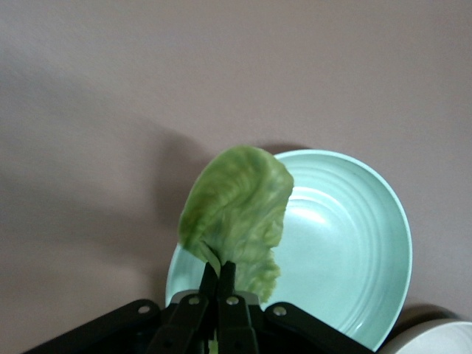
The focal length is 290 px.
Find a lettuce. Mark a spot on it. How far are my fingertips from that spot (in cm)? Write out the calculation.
Where the fingertips would meet: pixel (220, 288), depth ≈ 16.4 cm
Lettuce: pixel (231, 217), depth ≈ 14.9 cm
Forward = object depth - fingertip depth = 14.9 - 16.4 = -1.5 cm
Right of the fingertips ≈ 0.7 cm
Down from the fingertips ≈ -4.3 cm
Distance = √(forward² + right² + down²) = √((-1.5)² + 0.7² + (-4.3)²) = 4.6 cm
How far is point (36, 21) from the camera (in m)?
0.159
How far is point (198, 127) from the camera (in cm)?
19.3
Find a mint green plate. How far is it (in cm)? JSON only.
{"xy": [343, 252], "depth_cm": 22.9}
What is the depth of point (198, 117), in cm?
19.2
